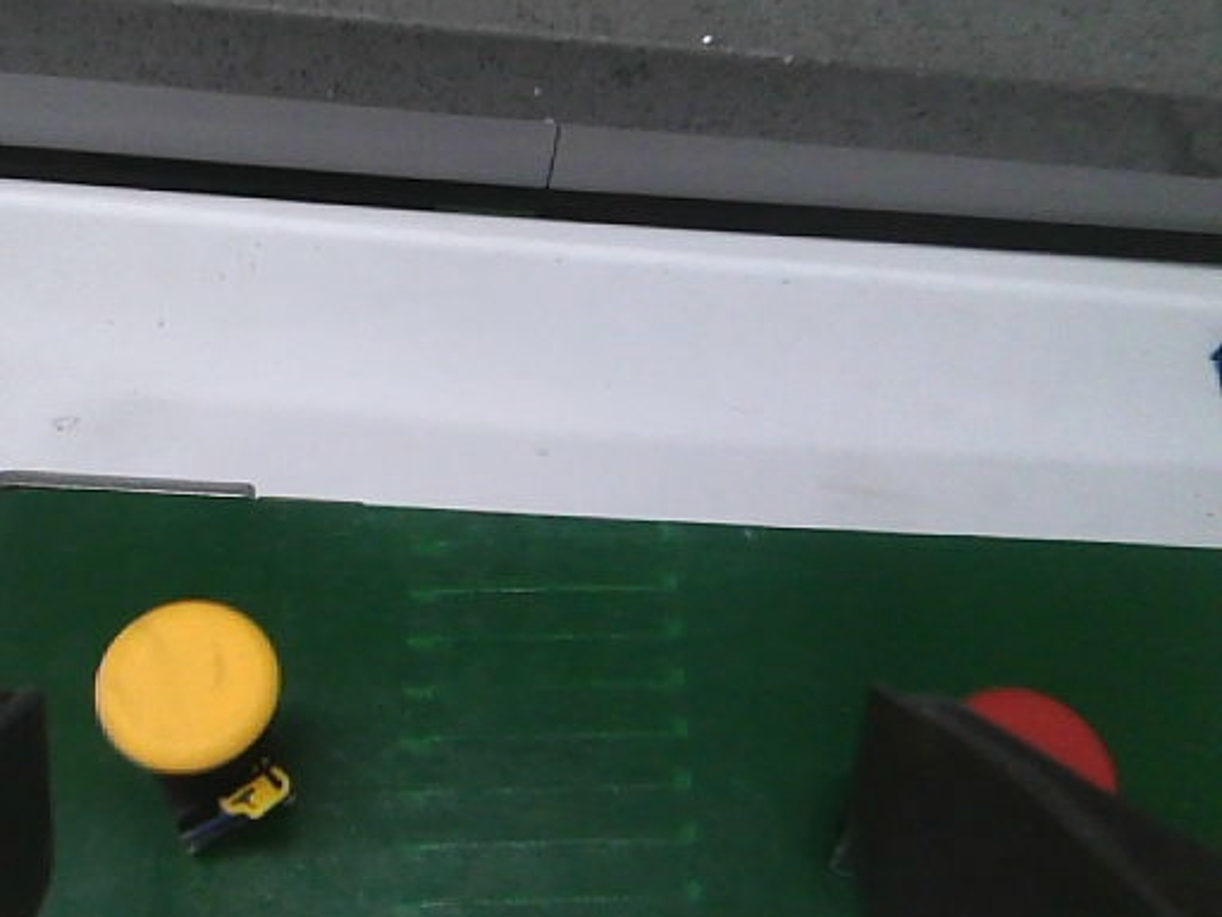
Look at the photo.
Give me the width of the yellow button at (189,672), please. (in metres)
0.040 m
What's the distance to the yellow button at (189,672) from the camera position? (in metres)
0.264 m
